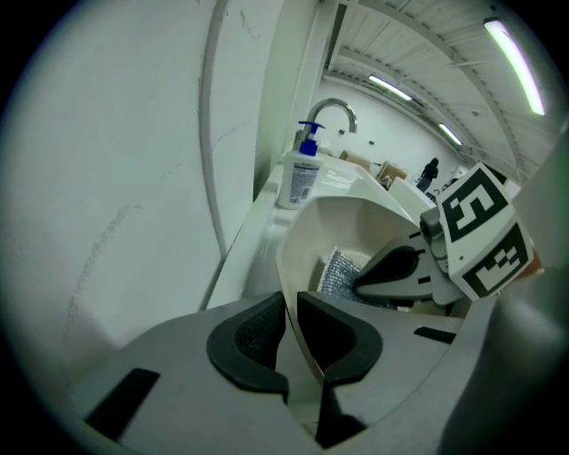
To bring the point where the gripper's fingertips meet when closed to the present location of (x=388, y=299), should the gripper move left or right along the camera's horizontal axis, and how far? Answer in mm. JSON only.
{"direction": "right", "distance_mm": 100}

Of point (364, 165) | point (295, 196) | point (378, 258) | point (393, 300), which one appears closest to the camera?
point (393, 300)

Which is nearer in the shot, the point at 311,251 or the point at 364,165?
the point at 311,251

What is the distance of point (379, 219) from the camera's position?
22.4 cm

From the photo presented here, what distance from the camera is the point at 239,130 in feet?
0.325

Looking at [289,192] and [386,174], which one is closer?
[289,192]

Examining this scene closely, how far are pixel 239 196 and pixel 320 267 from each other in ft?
0.489

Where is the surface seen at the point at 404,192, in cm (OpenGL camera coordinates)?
(244.3, 73.5, -226.3)

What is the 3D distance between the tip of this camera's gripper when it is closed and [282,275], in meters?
0.019

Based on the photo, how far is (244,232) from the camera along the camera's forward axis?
0.165 metres

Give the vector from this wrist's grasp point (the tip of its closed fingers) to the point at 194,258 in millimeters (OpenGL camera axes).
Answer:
(-77, 30, 24)

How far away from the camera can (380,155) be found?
11.943 ft

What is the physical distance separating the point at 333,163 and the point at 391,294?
0.803m

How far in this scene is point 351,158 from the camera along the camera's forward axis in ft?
7.354

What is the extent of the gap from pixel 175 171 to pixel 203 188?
1.11 inches

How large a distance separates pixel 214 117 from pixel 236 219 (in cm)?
10.4

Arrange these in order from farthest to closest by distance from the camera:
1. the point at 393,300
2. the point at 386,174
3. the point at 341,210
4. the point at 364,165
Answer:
1. the point at 386,174
2. the point at 364,165
3. the point at 341,210
4. the point at 393,300

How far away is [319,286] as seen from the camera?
0.555 feet

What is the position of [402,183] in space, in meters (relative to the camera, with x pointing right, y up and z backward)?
(2.493, 0.956, -2.333)

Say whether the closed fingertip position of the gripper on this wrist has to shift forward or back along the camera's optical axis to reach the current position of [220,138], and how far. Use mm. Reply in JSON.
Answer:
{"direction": "back", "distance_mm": 33}

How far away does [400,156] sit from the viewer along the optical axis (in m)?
3.469

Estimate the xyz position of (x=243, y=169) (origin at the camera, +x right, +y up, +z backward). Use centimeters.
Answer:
(-4.8, 6.3, -13.4)

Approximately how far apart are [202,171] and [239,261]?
0.310ft

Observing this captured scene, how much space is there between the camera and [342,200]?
0.213 m

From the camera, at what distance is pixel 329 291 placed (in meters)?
0.165

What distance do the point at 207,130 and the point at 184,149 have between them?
20 millimetres

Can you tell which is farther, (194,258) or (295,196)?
(295,196)
